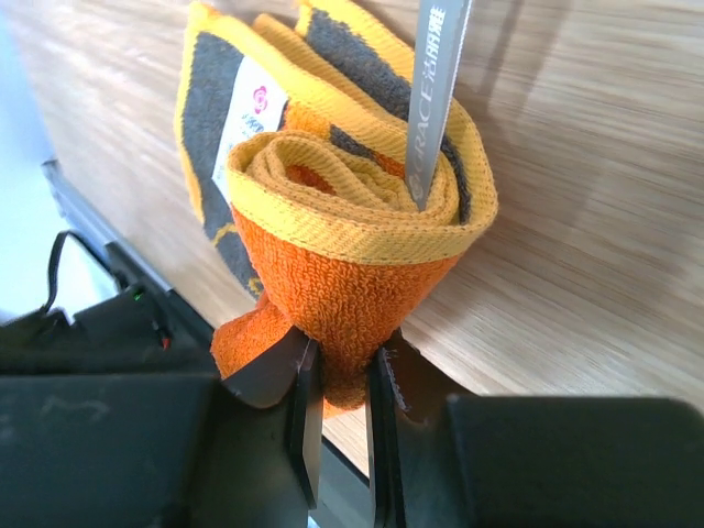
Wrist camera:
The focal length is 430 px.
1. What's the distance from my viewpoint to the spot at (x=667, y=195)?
about 88 mm
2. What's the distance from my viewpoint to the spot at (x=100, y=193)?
about 419 mm
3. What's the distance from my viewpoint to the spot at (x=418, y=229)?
about 88 mm
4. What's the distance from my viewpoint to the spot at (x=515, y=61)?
about 99 mm
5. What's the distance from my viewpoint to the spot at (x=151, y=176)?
about 299 mm
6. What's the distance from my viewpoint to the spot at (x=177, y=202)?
about 283 mm
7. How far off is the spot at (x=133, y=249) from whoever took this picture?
about 412 mm
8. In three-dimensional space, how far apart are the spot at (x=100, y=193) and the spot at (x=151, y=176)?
about 161 mm
